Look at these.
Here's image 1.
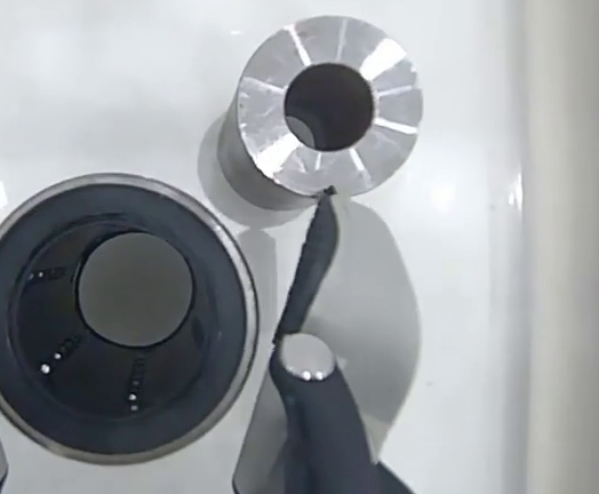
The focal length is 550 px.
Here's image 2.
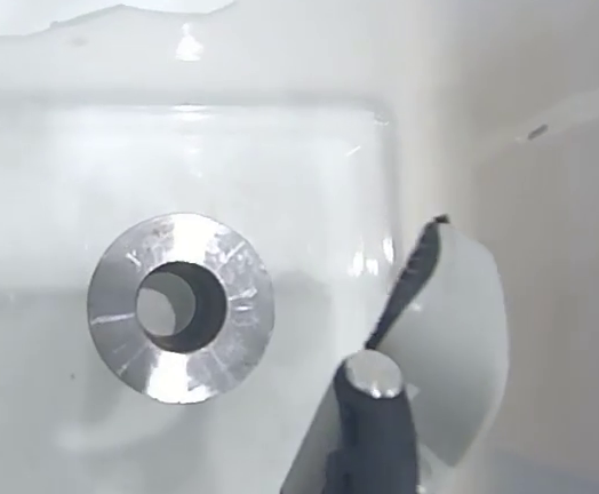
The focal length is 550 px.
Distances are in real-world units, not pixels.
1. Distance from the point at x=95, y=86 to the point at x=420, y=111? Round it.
10 cm
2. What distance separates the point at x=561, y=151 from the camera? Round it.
12 cm
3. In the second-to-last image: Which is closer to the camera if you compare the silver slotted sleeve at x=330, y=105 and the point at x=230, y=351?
the point at x=230, y=351
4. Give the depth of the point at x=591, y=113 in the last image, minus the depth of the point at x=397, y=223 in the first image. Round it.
-6 cm
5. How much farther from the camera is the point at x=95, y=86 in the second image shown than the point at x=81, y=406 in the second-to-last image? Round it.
6 cm
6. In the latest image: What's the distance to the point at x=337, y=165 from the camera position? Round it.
17 cm
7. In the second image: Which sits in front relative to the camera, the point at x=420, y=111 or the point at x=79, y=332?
the point at x=79, y=332
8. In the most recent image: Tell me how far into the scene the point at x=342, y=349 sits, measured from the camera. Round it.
17 cm
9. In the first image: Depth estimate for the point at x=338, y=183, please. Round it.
11 cm
